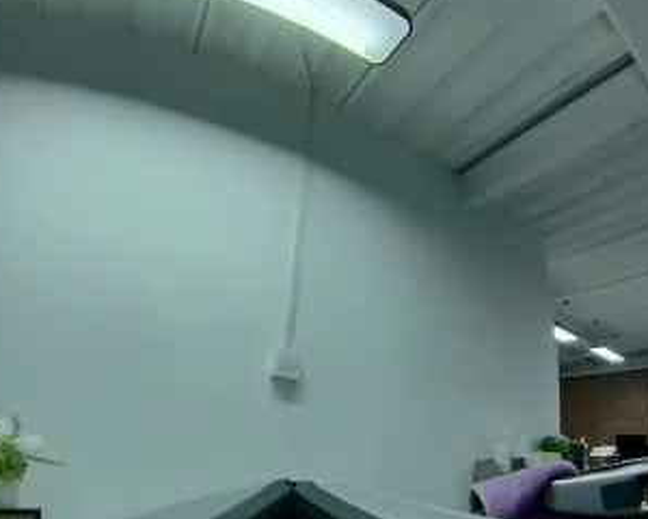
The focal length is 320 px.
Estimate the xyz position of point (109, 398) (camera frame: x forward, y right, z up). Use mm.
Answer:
(706, -577, -361)

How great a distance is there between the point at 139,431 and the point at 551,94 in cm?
213.4

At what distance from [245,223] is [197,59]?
0.826 metres

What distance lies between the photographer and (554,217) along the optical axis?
6.864ft

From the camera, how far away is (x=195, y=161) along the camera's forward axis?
43.48 inches

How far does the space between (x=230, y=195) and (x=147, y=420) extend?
78.0cm

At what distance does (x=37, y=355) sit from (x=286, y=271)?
2.668 ft

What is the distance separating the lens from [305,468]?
90.2 centimetres

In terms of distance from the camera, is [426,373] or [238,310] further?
[426,373]

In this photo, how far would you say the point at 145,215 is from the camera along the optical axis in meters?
0.947

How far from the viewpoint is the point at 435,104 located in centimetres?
156.5

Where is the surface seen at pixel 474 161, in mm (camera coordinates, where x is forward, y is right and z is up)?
(1848, 862, 580)

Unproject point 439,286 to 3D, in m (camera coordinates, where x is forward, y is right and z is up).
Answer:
(1.502, 0.538, -0.115)

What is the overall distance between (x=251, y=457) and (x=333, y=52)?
5.255ft

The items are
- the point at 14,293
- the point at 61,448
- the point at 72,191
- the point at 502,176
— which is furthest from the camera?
the point at 502,176

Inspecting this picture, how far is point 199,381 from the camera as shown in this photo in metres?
0.847

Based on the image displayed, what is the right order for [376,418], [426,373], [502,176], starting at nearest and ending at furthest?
[376,418] → [426,373] → [502,176]

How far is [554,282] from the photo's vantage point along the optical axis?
283.9 cm

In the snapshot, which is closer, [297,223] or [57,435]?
[57,435]

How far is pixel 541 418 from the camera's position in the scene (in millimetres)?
1652

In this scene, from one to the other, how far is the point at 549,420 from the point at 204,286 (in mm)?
2137

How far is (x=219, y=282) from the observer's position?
98.9cm

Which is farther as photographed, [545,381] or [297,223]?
[545,381]
